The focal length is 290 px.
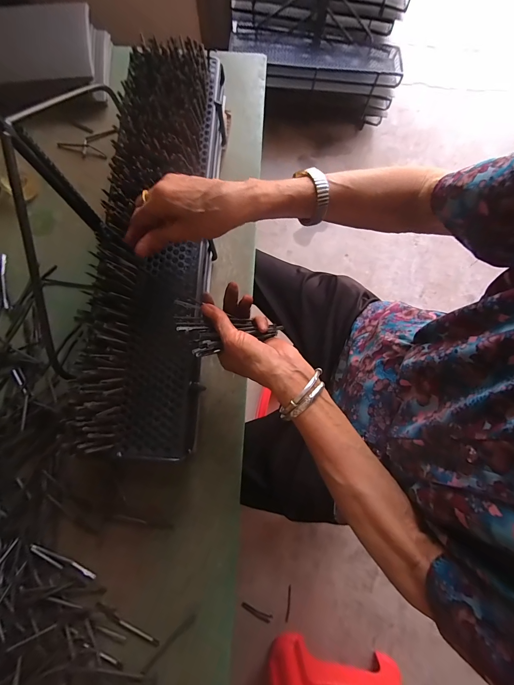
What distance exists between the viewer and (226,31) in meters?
1.138

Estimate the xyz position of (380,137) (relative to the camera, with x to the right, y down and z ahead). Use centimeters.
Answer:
(54.9, -90.9, 129.9)

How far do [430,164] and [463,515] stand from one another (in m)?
1.503

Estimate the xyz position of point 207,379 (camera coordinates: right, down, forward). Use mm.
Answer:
(-77, 57, 454)

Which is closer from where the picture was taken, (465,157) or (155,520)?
(155,520)

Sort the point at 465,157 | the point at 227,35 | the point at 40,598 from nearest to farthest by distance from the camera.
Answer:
the point at 40,598 → the point at 227,35 → the point at 465,157

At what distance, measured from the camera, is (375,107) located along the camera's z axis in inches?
47.30

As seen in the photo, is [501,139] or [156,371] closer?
[156,371]

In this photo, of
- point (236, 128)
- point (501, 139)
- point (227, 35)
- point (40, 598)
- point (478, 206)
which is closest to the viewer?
point (478, 206)

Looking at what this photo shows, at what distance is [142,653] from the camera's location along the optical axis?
384mm

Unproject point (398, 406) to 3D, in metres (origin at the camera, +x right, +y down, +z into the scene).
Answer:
(0.162, 0.073, 0.336)

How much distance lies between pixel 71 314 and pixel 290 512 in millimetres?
472

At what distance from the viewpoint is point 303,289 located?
55.6 centimetres

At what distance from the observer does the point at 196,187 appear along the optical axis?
285 mm

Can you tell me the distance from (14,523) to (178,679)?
0.983 feet

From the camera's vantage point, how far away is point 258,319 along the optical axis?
14.07 inches

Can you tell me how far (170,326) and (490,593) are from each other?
39.1cm

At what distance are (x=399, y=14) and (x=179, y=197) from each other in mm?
1480

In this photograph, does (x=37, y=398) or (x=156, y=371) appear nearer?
(x=156, y=371)

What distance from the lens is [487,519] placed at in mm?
207

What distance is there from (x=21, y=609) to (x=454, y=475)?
523 millimetres

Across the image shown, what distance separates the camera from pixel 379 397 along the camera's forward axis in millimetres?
372

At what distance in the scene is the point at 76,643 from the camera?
1.250ft
